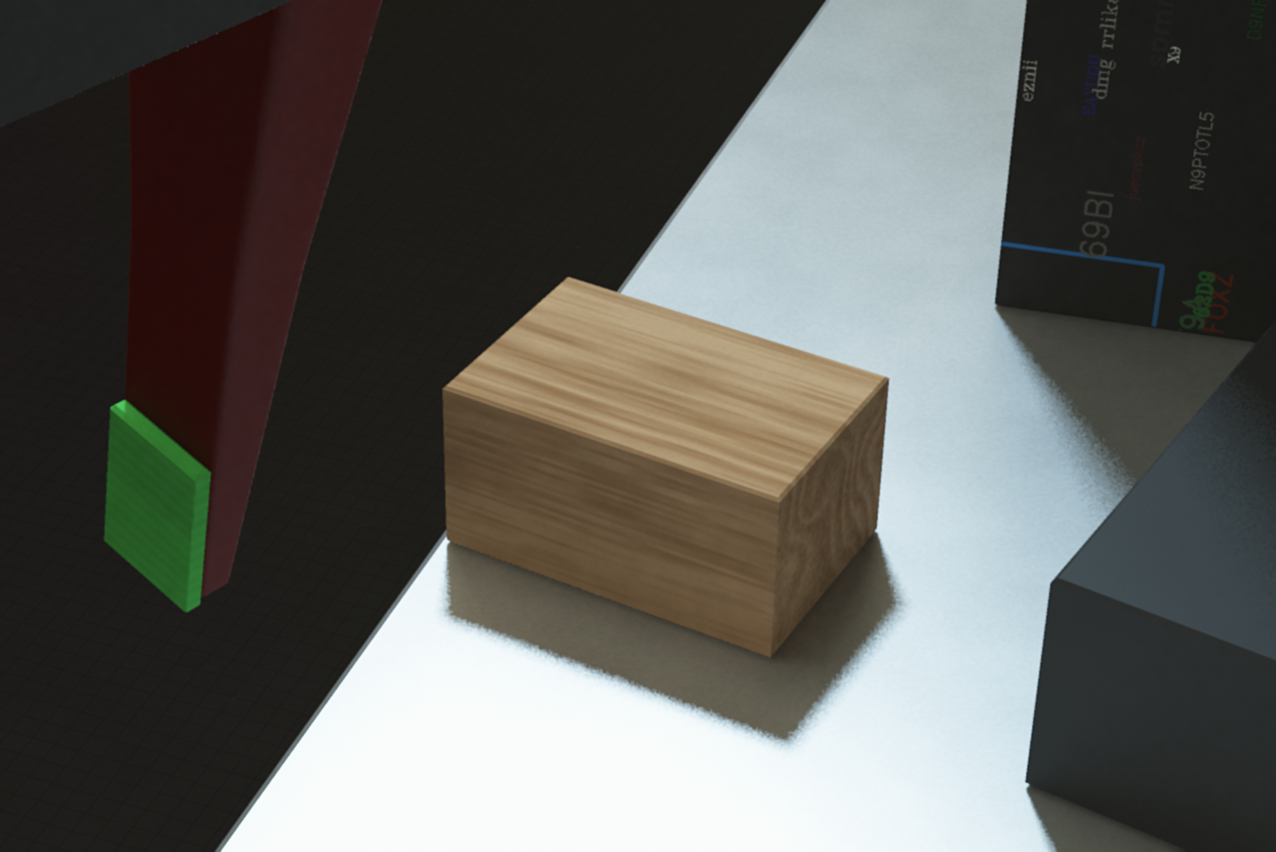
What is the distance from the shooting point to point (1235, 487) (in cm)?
42.0

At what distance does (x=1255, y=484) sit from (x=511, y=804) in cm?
12.2

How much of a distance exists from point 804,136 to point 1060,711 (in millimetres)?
207

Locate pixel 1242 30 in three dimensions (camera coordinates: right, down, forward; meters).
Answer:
(0.106, -0.070, 0.492)

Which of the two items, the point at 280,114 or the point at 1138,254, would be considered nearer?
the point at 280,114

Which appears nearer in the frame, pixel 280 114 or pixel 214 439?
pixel 280 114

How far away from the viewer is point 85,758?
157.5 cm

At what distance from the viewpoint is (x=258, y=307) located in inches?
11.19

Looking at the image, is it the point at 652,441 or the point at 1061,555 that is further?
the point at 1061,555

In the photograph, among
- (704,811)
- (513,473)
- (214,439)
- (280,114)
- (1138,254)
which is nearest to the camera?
(280,114)

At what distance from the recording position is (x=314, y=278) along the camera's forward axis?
6.560ft

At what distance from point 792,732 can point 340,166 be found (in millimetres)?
1737

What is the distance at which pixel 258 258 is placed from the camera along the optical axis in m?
0.278

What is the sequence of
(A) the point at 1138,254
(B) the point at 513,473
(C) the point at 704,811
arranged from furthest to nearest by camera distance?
(A) the point at 1138,254 → (B) the point at 513,473 → (C) the point at 704,811

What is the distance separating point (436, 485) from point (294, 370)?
167mm

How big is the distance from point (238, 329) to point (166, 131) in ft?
0.071

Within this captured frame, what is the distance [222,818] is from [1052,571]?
3.693 ft

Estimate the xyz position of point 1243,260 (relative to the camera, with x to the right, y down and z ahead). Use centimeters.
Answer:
(11.2, -3.1, 51.7)

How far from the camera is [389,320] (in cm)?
195.5

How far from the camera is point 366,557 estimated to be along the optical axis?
1732 mm

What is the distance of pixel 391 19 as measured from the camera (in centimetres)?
233.9

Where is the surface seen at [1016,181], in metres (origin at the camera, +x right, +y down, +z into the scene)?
(0.070, -0.045, 0.519)

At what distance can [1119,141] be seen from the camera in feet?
1.672
